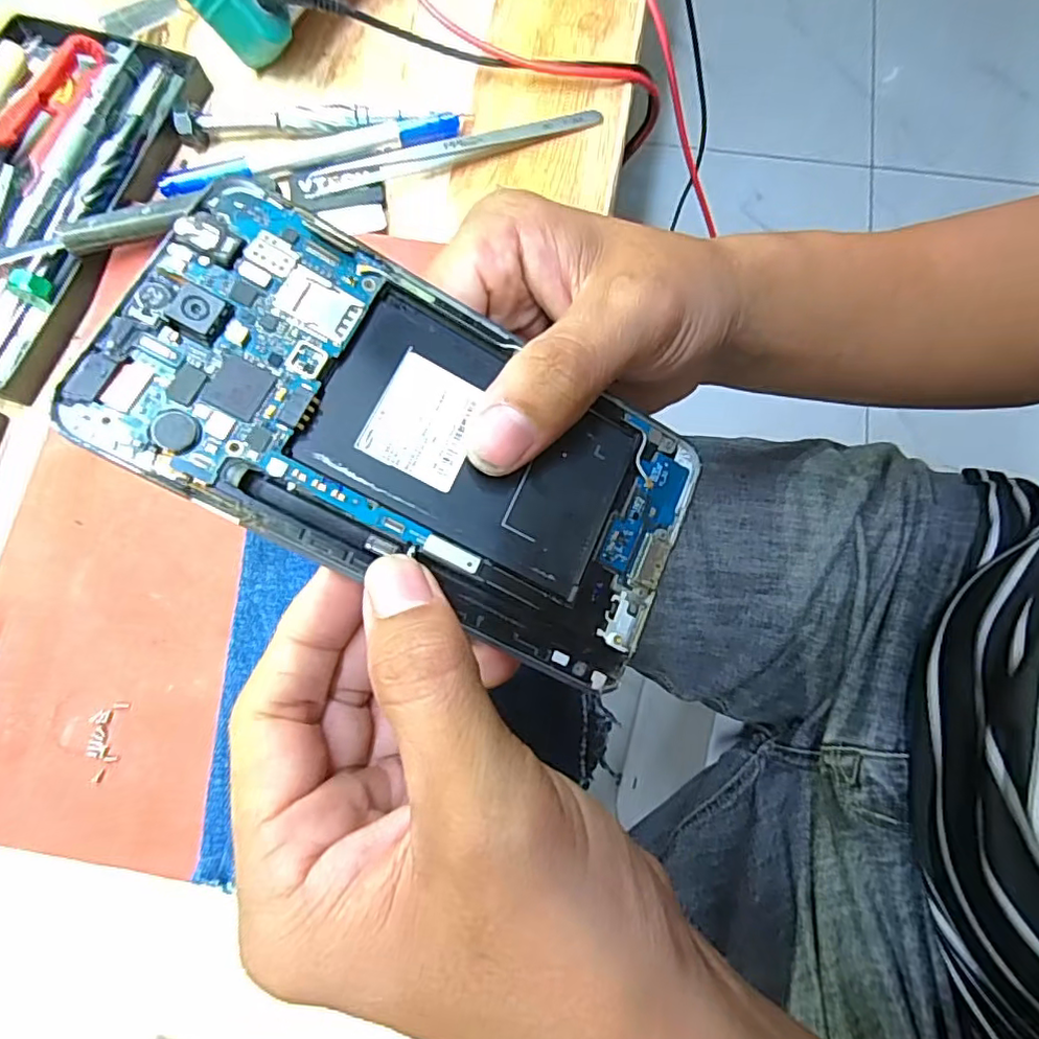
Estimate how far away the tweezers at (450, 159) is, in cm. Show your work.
Edge pixels: (297, 186), (602, 120)
Actual size across the line of sight ≈ 13.8 cm
Apparent size = √((602 − 297)² + (186 − 120)²) = 312 px
Focal length ≈ 620 px
Distance from the camera = focal length × actual size / apparent size = 620 × 13.8 / 312 = 27.4 cm
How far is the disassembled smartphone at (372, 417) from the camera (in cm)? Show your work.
Edge pixels: (126, 294), (666, 565)
Actual size across the line of sight ≈ 15.5 cm
Apparent size = √((666 − 126)² + (565 − 294)²) = 604 px
Distance from the camera = focal length × actual size / apparent size = 620 × 15.5 / 604 = 15.9 cm
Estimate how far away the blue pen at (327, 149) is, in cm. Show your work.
Edge pixels: (159, 182), (461, 123)
Actual size across the line of sight ≈ 13.5 cm
Apparent size = √((461 − 159)² + (182 − 123)²) = 308 px
Distance from the camera = focal length × actual size / apparent size = 620 × 13.5 / 308 = 27.2 cm
